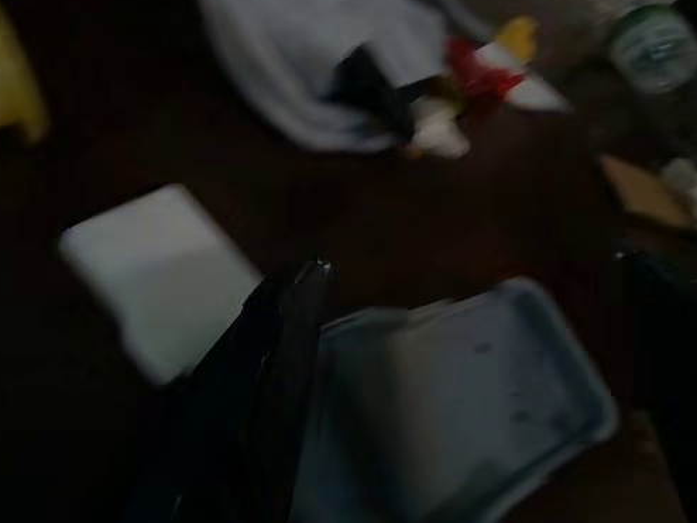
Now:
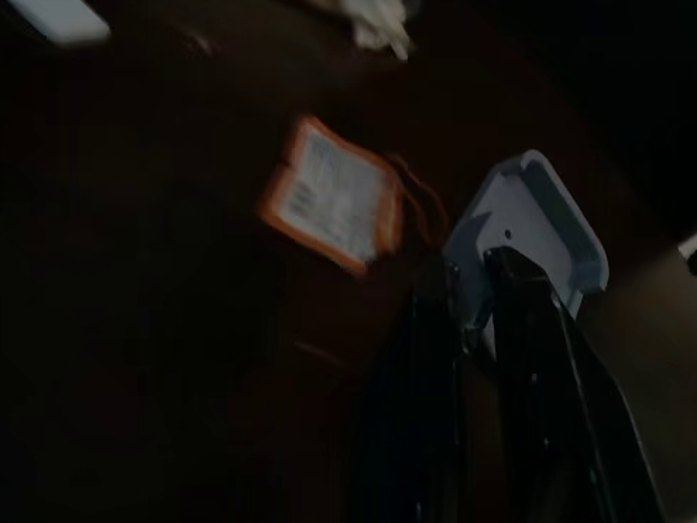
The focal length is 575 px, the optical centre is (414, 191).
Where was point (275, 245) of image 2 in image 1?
out of view
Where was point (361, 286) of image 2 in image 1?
out of view
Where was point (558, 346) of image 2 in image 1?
on the gripper
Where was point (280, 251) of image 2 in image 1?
out of view
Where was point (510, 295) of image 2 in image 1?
on the gripper
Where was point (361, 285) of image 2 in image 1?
out of view
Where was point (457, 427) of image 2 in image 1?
on the gripper
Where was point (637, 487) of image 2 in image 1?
on the gripper
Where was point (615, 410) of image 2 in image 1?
on the gripper
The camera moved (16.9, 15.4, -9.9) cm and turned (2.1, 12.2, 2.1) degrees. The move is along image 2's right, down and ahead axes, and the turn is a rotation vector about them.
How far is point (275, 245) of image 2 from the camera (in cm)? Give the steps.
Match in image 1: out of view, so can't triangulate
Depth ≈ 25.4 cm
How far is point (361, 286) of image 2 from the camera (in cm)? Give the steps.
Match in image 1: out of view, so can't triangulate
Depth ≈ 27.6 cm
